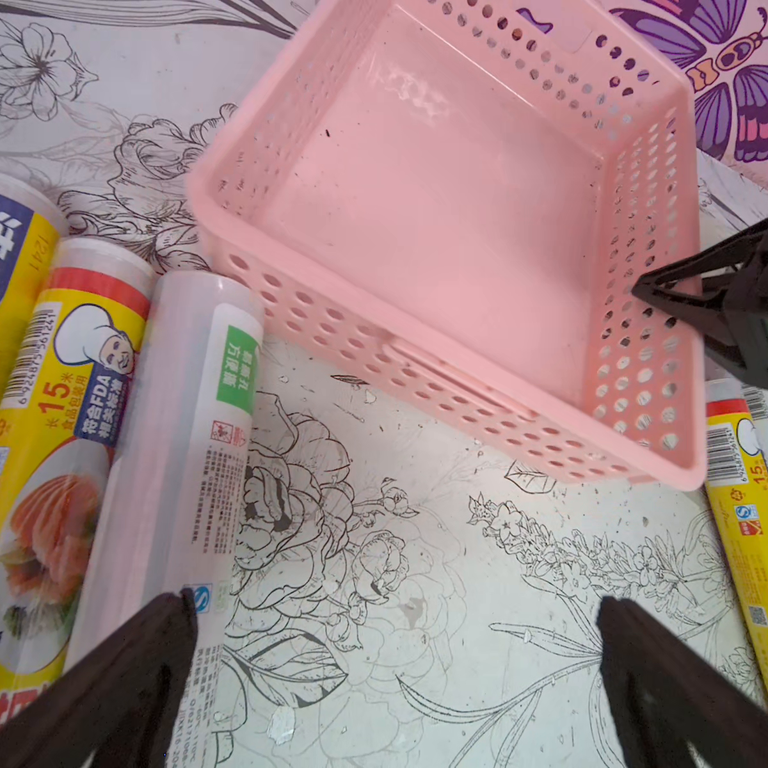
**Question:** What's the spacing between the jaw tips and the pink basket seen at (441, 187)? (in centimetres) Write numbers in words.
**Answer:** twenty-eight centimetres

